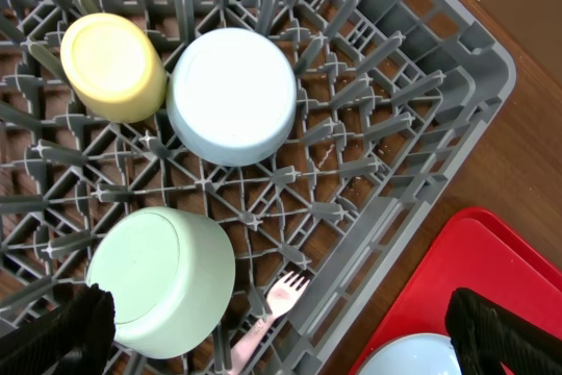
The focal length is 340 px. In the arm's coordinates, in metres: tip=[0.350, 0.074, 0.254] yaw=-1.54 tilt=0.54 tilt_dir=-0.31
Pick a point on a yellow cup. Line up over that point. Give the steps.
Yellow cup: at (111, 64)
Spot straight below the gripper: (233, 241)
Offset right in the picture ≈ -0.084 m
Offset up in the picture ≈ 0.121 m
Picture right, in the arm's axes = (cos(yaw), sin(yaw)) = (cos(-1.54), sin(-1.54)) = (0.031, -1.000)
Picture up, in the arm's axes = (-sin(yaw), cos(yaw)) = (1.000, 0.031)
Move = offset right * picture right + offset up * picture up = -0.084 * (0.031, -1.000) + 0.121 * (1.000, 0.031) = (0.118, 0.088) m
Goal = tip + move = (0.350, 0.074) + (0.118, 0.088) = (0.468, 0.162) m
Distance to move = sqrt(0.118^2 + 0.088^2) = 0.147 m
Lined up already (within 0.02 m)? 0.147 >= 0.02, so no
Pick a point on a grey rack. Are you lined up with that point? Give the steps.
Grey rack: at (403, 68)
Spot straight below the gripper: (233, 241)
Offset right in the picture ≈ 0.194 m
Offset up in the picture ≈ 0.188 m
Picture right, in the arm's axes = (cos(yaw), sin(yaw)) = (cos(-1.54), sin(-1.54)) = (0.031, -1.000)
Picture up, in the arm's axes = (-sin(yaw), cos(yaw)) = (1.000, 0.031)
Move = offset right * picture right + offset up * picture up = 0.194 * (0.031, -1.000) + 0.188 * (1.000, 0.031) = (0.194, -0.188) m
Goal = tip + move = (0.350, 0.074) + (0.194, -0.188) = (0.544, -0.114) m
Distance to move = sqrt(0.194^2 + (-0.188)^2) = 0.270 m
Lined up (within 0.02 m)? 0.270 >= 0.02, so no
